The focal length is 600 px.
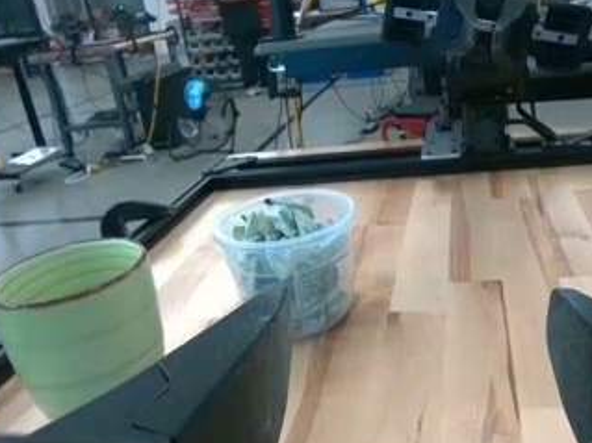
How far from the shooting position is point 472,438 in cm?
27.2

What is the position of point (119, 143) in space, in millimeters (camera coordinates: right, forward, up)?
(-1031, 3699, 465)

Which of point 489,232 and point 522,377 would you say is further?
point 489,232

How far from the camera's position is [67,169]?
344.6cm

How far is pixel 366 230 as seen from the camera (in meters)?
0.470

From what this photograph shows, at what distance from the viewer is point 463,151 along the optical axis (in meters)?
0.582

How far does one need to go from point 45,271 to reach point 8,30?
365.7 cm

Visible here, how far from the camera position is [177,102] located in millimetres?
3546

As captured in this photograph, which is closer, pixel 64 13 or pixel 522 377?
pixel 522 377

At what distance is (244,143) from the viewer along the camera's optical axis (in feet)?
10.895

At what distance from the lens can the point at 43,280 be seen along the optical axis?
32.7 centimetres

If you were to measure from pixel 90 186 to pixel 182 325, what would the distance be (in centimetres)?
293.8

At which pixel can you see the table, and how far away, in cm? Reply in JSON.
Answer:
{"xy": [511, 297], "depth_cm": 35.8}

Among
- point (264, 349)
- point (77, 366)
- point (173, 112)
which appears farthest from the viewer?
point (173, 112)

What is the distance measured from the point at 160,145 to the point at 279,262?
335.2cm

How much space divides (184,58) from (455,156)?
127.44 inches

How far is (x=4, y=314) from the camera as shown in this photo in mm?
309

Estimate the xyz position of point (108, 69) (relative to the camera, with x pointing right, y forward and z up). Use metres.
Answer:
(-1.064, 3.580, 0.877)
